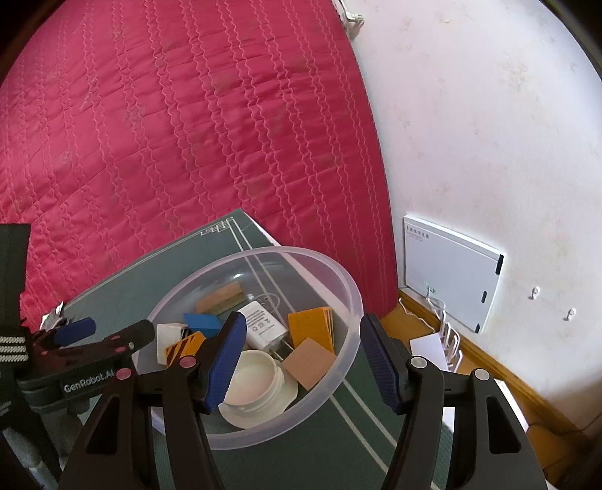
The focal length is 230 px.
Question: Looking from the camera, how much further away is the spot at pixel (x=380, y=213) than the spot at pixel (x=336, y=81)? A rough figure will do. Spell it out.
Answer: Two hundred forty-three millimetres.

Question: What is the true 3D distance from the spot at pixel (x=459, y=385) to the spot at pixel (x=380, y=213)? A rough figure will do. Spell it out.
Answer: Seven hundred ninety-seven millimetres.

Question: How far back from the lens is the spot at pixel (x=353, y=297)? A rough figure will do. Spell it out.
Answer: One hundred eighty millimetres.

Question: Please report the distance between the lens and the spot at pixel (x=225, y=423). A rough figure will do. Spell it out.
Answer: One hundred thirty-four millimetres.

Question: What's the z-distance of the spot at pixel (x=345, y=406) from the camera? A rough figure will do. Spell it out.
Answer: One hundred thirty-five millimetres.

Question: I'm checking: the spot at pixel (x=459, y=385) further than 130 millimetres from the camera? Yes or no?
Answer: No.

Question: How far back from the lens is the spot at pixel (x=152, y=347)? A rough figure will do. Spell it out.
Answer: One hundred ninety-four millimetres.

